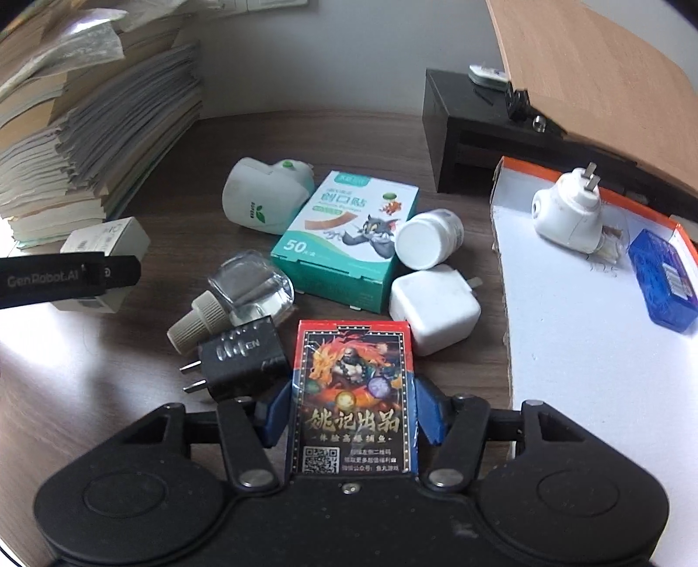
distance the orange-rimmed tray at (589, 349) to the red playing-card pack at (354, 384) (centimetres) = 16.3
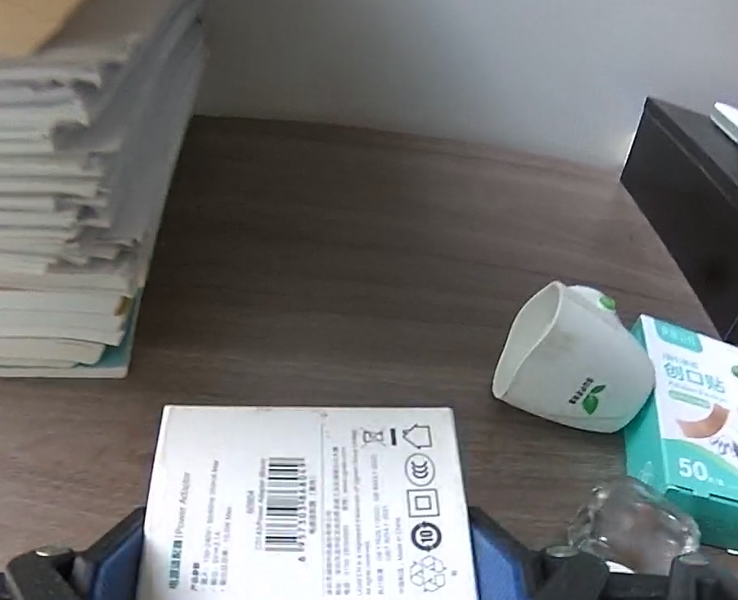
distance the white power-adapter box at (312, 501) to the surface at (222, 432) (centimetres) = 2.8
